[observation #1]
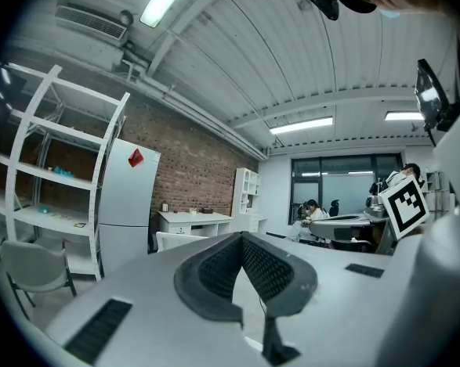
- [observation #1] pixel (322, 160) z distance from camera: 2.95 m
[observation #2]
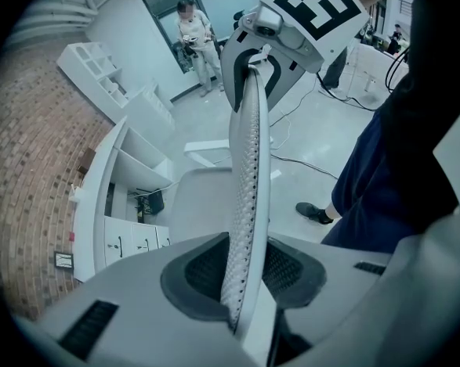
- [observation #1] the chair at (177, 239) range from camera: 0.70 m
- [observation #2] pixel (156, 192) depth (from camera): 1.19 m
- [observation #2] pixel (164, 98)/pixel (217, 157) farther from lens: pixel (164, 98)
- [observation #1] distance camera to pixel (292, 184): 3.44 m
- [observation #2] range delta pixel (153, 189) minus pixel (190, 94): -0.80 m
